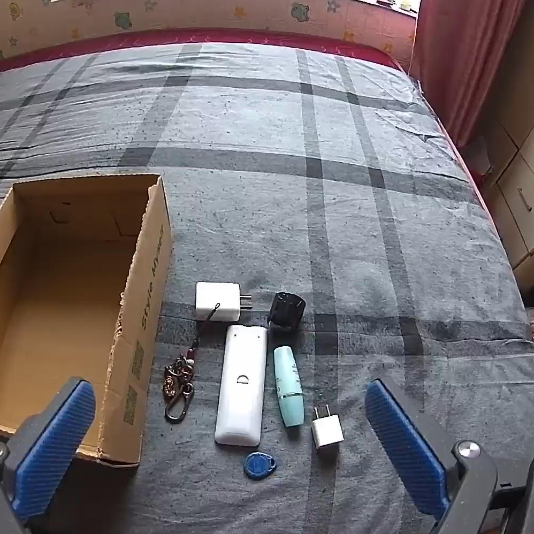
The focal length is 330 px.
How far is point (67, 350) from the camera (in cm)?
35.4
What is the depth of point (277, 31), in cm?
99.5
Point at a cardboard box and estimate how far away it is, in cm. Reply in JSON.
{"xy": [58, 296], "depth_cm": 39.0}
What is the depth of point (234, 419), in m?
0.310
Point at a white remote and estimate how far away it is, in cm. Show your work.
Location: (243, 373)
Opposite edges: (220, 383), (264, 387)
Size in pixels = sqrt((264 - 220)^2 + (387 - 383)^2) = 44 px
Real size: about 4.6 cm
Distance from the camera = focal length * real size / size in pixels = 330 * 4.6 / 44 = 34.5 cm
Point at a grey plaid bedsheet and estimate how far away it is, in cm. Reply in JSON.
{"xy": [314, 177], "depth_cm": 50.9}
